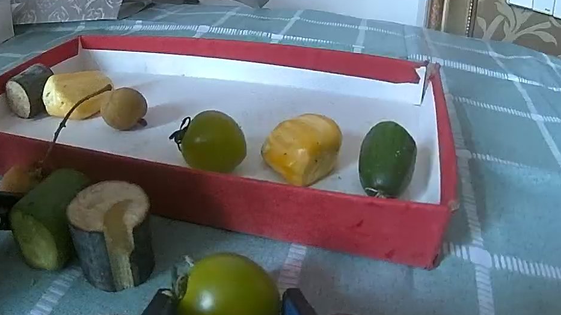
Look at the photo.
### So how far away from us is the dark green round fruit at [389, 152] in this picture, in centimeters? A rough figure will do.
That's 22 centimeters.

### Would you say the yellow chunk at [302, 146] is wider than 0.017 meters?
yes

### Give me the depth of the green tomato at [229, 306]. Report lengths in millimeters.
128 millimeters, roughly.

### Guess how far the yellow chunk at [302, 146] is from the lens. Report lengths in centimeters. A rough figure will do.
Close to 24 centimeters.

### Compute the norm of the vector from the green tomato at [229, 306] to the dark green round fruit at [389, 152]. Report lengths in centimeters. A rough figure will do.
Estimated: 13 centimeters.

